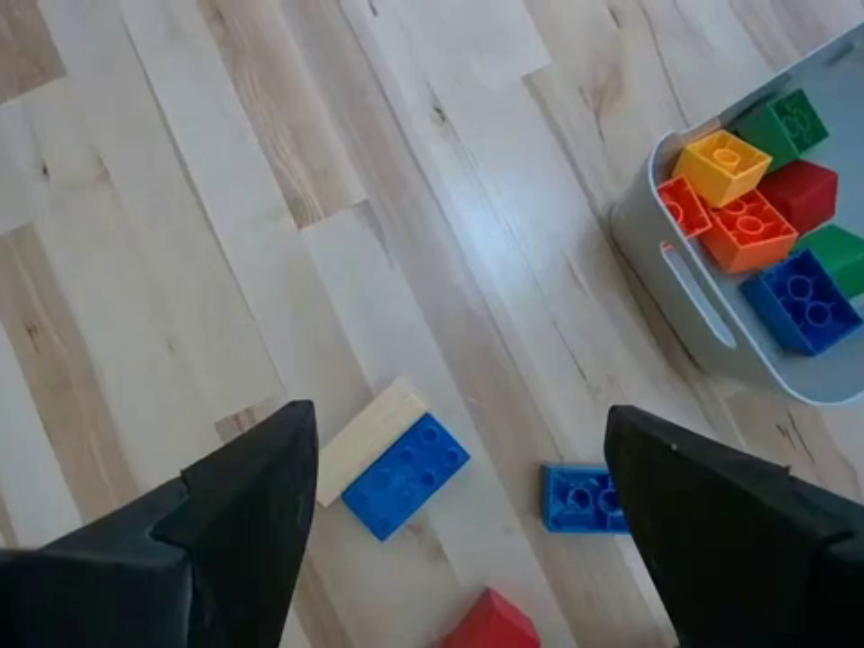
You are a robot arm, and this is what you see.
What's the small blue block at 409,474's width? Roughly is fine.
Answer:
0.03 m
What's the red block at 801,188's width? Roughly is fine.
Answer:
0.03 m
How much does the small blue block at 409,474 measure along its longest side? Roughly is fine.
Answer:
0.06 m
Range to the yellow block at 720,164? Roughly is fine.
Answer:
0.29 m
